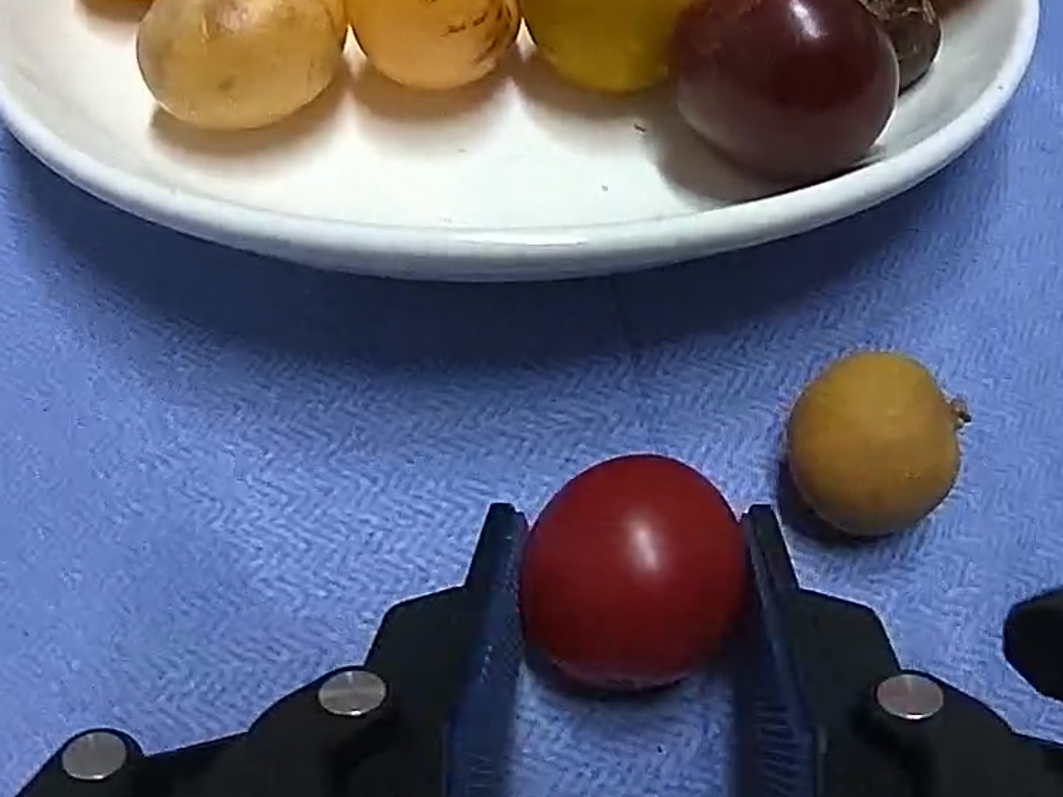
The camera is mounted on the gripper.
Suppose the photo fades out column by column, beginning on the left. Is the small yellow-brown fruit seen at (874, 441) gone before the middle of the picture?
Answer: no
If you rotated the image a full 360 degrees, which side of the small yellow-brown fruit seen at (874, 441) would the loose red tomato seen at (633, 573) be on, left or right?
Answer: left
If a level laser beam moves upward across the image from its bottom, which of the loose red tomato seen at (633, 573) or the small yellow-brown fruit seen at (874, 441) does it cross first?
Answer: the loose red tomato
